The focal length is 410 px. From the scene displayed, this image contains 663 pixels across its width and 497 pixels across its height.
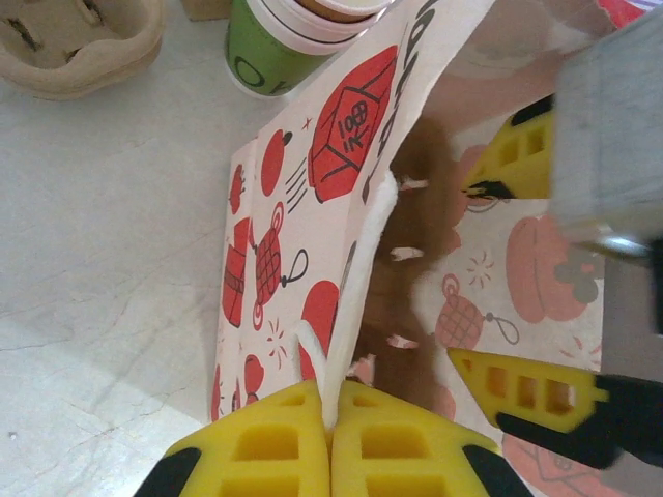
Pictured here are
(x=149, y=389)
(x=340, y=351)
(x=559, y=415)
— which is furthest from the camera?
(x=149, y=389)

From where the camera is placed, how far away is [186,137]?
0.309 m

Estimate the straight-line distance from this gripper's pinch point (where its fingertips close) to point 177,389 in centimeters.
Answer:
23.6

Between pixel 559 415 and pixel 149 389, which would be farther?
pixel 149 389

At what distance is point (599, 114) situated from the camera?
0.076 m

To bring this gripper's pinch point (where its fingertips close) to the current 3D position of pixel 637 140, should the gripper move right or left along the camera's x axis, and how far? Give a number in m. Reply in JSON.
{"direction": "right", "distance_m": 0.053}

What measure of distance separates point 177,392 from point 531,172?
26.6 cm

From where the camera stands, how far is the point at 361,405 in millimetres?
79

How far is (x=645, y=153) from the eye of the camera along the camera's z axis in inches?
2.65

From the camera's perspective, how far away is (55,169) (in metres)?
0.269

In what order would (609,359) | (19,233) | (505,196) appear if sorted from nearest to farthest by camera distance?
1. (609,359)
2. (505,196)
3. (19,233)

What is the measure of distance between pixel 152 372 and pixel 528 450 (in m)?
0.238

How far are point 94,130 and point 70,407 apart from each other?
18.7cm

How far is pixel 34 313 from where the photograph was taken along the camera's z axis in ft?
0.847

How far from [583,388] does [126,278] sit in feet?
0.892

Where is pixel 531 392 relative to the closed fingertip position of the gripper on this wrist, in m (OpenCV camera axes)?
(0.069, 0.013, 0.044)

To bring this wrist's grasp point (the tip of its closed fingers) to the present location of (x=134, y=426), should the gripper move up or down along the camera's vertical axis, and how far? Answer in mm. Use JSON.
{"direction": "down", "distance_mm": 86}

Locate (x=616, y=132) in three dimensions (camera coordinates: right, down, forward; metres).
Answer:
(0.053, -0.021, 0.073)

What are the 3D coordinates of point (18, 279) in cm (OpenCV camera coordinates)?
(-19.5, 1.9, 25.6)

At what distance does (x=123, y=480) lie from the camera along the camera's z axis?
273 millimetres

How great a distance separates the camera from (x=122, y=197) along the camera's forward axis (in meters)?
0.287

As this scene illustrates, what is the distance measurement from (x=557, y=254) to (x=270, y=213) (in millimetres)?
132

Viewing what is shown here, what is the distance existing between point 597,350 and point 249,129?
0.279 m

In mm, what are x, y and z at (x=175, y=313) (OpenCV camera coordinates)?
(-109, 46, 296)

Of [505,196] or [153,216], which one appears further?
[153,216]

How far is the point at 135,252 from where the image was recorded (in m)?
0.287
